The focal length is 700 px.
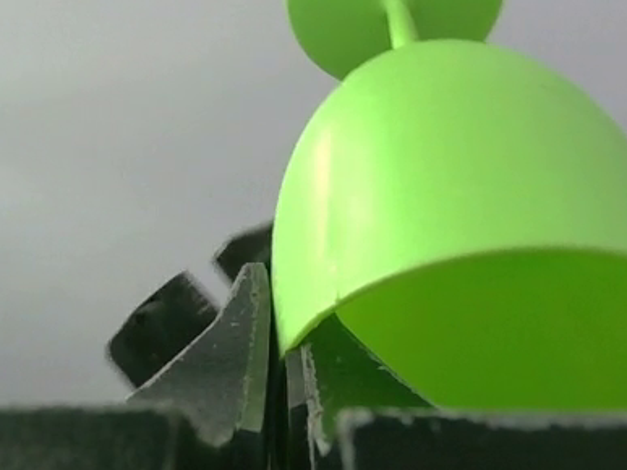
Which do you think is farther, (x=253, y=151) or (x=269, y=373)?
(x=253, y=151)

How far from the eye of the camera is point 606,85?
2.667 ft

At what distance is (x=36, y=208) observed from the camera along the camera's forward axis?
2.572 ft

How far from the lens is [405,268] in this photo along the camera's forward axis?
0.303ft

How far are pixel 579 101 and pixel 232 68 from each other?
0.704 m

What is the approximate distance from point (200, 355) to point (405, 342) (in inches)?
2.45

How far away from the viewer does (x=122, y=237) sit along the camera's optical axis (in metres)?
0.785

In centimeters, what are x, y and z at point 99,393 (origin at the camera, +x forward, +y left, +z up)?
(77.9, 23.9, -17.5)

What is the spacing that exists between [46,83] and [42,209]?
0.146m

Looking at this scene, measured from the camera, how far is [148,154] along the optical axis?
2.588 feet

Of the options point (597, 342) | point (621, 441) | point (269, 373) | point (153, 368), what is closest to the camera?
point (621, 441)

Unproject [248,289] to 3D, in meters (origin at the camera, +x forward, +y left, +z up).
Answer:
(0.126, 0.012, -0.010)

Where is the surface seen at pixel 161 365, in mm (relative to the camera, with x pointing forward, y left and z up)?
(422, 92, -78)

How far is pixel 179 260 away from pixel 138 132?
0.504 feet

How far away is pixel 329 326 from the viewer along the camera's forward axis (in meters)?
0.105

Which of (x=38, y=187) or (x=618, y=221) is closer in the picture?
(x=618, y=221)

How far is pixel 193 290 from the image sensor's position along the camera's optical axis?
1.421ft

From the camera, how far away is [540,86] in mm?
125

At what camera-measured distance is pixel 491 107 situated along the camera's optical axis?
0.117m

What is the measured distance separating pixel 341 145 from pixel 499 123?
27mm

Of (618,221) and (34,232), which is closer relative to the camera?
(618,221)

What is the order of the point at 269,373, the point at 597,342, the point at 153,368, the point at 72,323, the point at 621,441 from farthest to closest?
the point at 72,323 > the point at 153,368 > the point at 597,342 > the point at 269,373 > the point at 621,441

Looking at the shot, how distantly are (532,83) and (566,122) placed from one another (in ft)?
0.042
